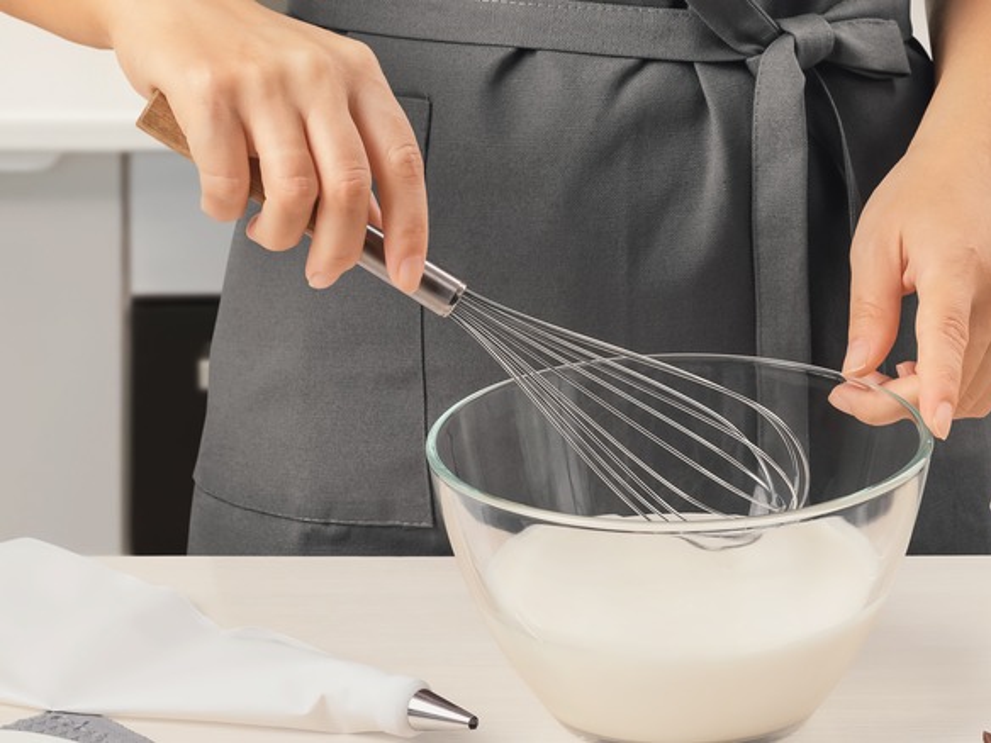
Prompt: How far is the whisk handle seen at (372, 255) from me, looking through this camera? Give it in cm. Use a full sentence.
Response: Along the camera's viewing axis, the whisk handle seen at (372, 255) is 103.6 cm out.

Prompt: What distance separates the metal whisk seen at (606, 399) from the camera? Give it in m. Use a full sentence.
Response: The camera sees the metal whisk seen at (606, 399) at a depth of 1.125 m.

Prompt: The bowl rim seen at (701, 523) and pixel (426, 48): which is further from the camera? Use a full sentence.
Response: Measured from the camera, the farther of the bowl rim seen at (701, 523) and pixel (426, 48) is pixel (426, 48).

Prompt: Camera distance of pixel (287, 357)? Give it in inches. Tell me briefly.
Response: Looking through the camera, pixel (287, 357) is about 51.3 in away.

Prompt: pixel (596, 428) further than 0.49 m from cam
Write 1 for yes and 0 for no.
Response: 1

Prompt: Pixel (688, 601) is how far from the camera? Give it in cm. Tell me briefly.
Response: The distance between the lens and pixel (688, 601) is 98.5 cm.

